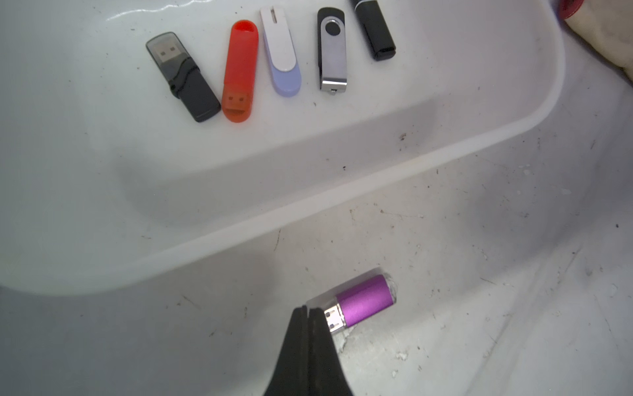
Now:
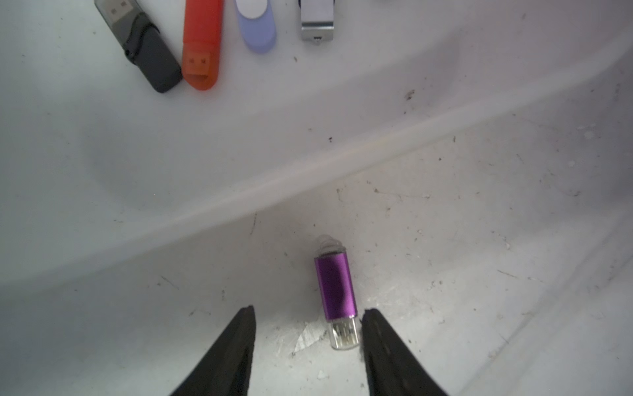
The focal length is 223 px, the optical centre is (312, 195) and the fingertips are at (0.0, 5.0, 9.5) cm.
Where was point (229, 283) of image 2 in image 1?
[252, 300]
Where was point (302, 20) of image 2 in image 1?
[323, 76]
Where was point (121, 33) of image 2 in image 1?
[169, 71]
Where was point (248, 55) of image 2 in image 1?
[276, 98]
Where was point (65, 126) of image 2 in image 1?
[99, 146]
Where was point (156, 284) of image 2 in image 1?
[175, 304]
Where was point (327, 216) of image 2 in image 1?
[343, 233]
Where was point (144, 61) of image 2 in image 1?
[187, 95]
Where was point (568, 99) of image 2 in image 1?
[510, 146]
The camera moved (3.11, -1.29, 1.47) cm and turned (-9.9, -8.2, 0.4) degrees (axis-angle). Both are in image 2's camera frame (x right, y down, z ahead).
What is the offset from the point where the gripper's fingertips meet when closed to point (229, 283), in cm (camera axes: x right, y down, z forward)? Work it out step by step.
Match in image 1: (252, 300)
Lens distortion: small
Corrected for the turn = (252, 300) rotated by (9.9, 8.2, -0.4) degrees = (288, 254)
Disparity in x = 288 - 229 = 59 px
Pixels from centre = 288 - 312 = -24 px
Depth = (focal length · move right - pixels from centre · move ahead) / disparity = (223 · 3.11 - (-24) · 1.47) / 59 = (693.53 - (-35.28)) / 59 = 728.81 / 59 = 12.4 cm
Right of the camera ≈ -4.6 cm
Down from the camera ≈ 4.6 cm
From the fingertips = (right, down, depth) - fingertips = (-4.6, 4.6, 12.4) - (0.0, 5.0, 9.5) = (-4.6, -0.4, 2.9) cm
Between the fingers? no
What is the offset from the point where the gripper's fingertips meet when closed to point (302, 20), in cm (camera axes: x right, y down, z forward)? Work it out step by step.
Match in image 1: (323, 76)
Lens distortion: small
Corrected for the turn = (323, 76) rotated by (9.9, 8.2, -0.4) degrees = (358, 18)
Disparity in x = 358 - 302 = 56 px
Pixels from centre = 358 - 312 = 46 px
Depth = (focal length · move right - pixels from centre · move ahead) / disparity = (223 · 3.11 - 46 · 1.47) / 56 = (693.53 - 67.62) / 56 = 625.91 / 56 = 11.2 cm
Right of the camera ≈ -0.5 cm
Down from the camera ≈ -8.2 cm
From the fingertips = (right, down, depth) - fingertips = (-0.5, -8.2, 11.2) - (0.0, 5.0, 9.5) = (-0.5, -13.2, 1.7) cm
Between the fingers? no
